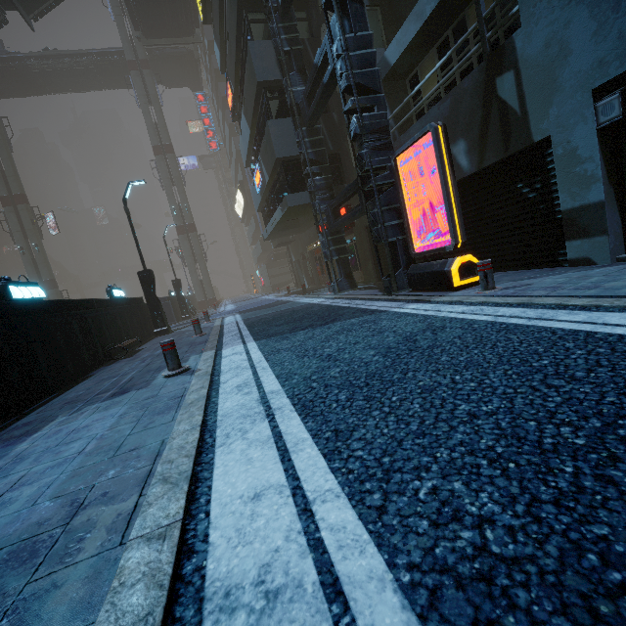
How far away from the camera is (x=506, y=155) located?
672 centimetres

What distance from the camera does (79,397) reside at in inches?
215

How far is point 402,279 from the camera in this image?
27.8ft

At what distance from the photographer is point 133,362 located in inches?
320

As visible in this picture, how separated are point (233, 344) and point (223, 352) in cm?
51

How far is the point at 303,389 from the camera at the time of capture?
10.5 ft

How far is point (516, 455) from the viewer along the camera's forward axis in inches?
62.3

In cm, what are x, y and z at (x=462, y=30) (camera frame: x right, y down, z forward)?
(382, -722, 801)

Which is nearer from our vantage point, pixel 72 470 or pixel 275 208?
pixel 72 470

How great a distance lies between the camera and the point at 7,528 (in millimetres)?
2041

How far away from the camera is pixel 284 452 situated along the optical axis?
7.00ft

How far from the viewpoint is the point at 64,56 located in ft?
110

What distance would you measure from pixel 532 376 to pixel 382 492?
1571 millimetres

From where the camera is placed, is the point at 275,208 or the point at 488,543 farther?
the point at 275,208

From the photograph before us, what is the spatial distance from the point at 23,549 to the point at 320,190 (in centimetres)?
1248

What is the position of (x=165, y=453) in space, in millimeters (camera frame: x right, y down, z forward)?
(-1179, 1125, 2508)

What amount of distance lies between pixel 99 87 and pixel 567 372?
5339cm

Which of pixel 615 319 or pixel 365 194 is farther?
pixel 365 194

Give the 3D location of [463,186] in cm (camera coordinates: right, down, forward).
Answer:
(391, -330, 816)

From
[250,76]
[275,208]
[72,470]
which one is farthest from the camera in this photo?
[275,208]

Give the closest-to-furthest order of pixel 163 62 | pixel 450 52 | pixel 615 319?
pixel 615 319, pixel 450 52, pixel 163 62

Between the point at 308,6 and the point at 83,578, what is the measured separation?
60.4 feet

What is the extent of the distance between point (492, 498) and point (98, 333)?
1056 centimetres
